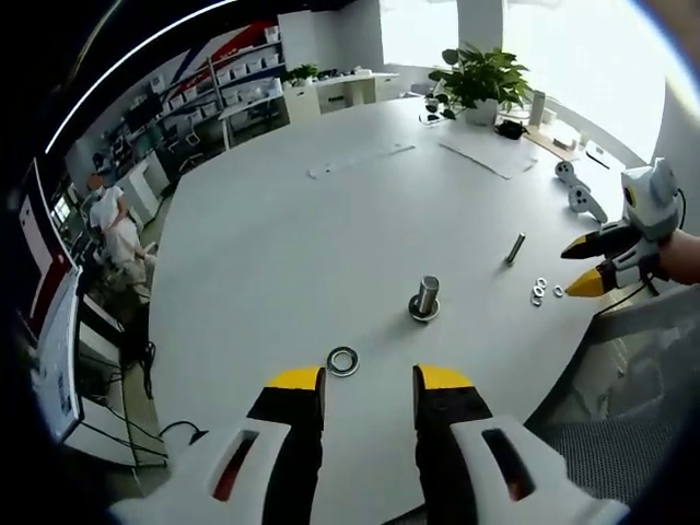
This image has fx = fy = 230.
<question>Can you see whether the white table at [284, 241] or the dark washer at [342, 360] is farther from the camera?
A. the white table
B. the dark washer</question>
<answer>A</answer>
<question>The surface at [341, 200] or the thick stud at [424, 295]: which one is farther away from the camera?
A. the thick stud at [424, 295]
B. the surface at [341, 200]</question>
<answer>B</answer>
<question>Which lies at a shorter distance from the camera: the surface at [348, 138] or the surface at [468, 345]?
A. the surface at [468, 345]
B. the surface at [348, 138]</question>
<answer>A</answer>
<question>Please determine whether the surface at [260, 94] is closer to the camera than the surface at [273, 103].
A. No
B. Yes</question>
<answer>B</answer>
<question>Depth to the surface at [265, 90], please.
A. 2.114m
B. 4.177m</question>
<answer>A</answer>
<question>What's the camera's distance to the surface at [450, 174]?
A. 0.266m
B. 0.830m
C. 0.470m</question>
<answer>C</answer>
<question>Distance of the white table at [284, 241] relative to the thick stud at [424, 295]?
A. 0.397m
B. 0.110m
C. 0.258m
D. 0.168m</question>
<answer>C</answer>
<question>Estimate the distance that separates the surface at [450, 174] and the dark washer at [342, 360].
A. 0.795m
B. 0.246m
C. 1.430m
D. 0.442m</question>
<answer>D</answer>
